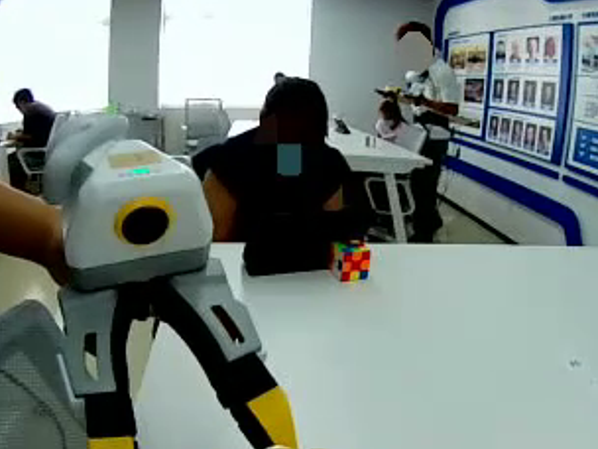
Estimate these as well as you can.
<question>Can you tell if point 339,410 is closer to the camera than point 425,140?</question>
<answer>Yes</answer>
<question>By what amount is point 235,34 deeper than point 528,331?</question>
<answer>3.80 metres farther.</answer>
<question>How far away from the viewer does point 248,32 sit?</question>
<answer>Looks like 4.38 metres.</answer>
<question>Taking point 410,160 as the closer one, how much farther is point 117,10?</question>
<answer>About 1.85 metres.</answer>
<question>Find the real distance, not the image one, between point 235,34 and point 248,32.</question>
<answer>roughly 0.16 metres</answer>
